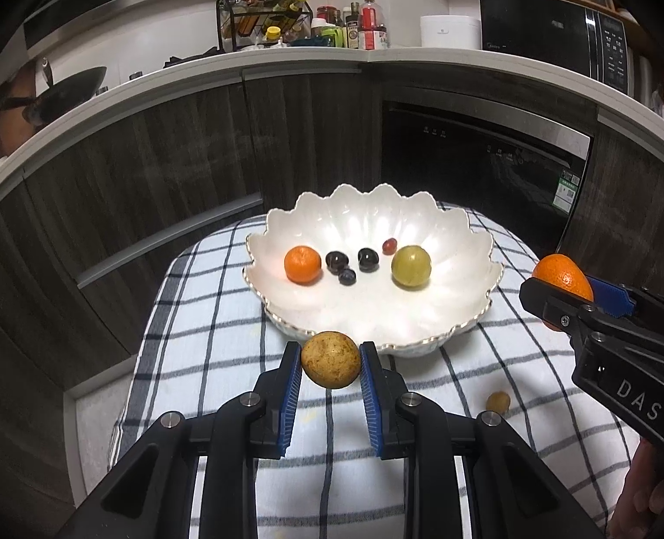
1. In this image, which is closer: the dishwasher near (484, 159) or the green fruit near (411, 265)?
Looks like the green fruit.
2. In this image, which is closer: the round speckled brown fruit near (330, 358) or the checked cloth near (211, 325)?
Looks like the round speckled brown fruit.
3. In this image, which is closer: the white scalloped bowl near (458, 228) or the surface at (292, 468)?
Looks like the surface at (292, 468).
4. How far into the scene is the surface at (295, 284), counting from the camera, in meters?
0.317 meters from the camera.
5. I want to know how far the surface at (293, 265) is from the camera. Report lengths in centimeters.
The camera is 30.6 centimeters from the surface at (293, 265).
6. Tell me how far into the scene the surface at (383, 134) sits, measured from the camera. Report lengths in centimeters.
It's roughly 75.4 centimeters from the lens.
